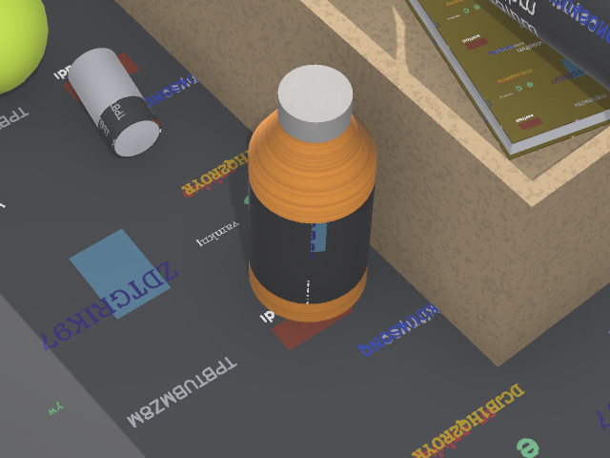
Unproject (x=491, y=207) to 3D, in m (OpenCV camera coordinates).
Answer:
(0.075, -0.009, 0.723)

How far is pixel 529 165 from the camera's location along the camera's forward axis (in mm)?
857

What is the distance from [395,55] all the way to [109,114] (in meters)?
0.150

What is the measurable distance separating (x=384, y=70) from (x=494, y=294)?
0.351 feet

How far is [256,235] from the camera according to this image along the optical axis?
0.774m

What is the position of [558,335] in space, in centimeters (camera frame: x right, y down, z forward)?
(11.3, 4.8, 80.5)

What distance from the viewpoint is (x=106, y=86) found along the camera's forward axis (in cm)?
85.0

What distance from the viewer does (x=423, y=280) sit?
0.807m

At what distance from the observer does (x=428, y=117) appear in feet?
2.376

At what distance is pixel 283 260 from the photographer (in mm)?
771

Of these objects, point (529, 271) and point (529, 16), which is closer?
point (529, 271)

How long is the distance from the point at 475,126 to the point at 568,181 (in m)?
0.169

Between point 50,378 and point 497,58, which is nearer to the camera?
point 50,378

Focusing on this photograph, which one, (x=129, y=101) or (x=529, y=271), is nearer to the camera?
(x=529, y=271)

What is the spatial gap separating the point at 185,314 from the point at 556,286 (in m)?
0.166

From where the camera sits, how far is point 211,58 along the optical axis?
2.824 feet

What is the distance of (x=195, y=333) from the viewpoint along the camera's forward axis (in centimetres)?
80.2
